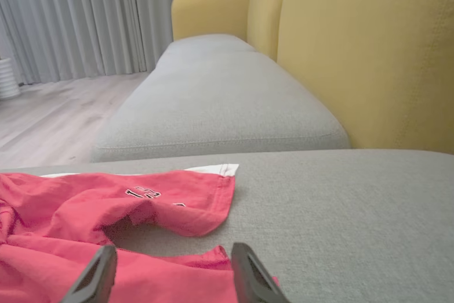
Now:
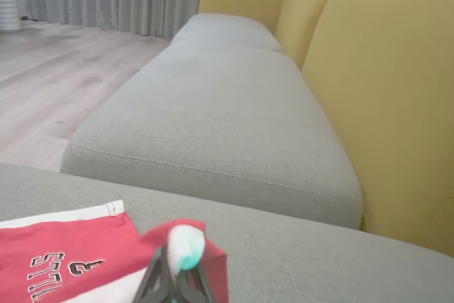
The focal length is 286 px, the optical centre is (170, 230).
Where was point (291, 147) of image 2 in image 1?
[275, 109]
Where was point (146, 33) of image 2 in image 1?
[131, 71]
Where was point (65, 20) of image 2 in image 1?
[57, 78]
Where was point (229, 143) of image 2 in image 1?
[221, 117]
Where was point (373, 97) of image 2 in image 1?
[337, 55]
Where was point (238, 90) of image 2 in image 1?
[221, 82]
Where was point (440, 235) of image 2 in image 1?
[419, 143]
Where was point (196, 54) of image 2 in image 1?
[179, 67]
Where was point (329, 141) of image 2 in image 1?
[308, 99]
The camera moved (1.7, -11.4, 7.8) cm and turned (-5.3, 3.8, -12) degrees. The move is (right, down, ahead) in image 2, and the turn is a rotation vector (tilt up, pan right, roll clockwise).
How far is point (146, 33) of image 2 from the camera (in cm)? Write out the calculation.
Same point in image 1: (131, 71)
Lens distortion: small
With the camera's turn undone = (131, 71) rotated by (5.3, -3.8, 12) degrees = (148, 26)
Parallax in y = 26 - 33 = -7 px, too small to triangulate
Estimated depth ≈ 308.7 cm
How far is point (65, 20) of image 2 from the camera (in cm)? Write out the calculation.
Same point in image 1: (57, 78)
Lens distortion: too large to triangulate
Estimated depth ≈ 317.1 cm
